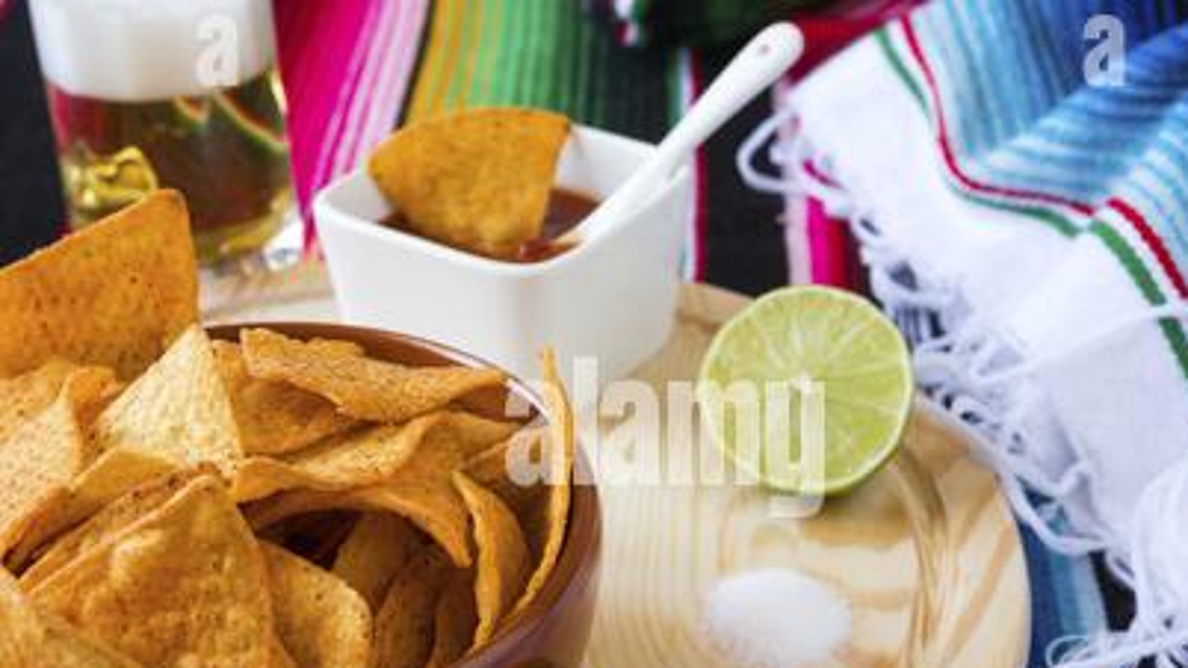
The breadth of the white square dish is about 89 mm.
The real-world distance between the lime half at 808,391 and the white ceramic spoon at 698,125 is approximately 91 mm.
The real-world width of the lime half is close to 52 mm.
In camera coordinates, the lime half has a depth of 700 mm.
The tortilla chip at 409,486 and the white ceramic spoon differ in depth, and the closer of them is the tortilla chip.
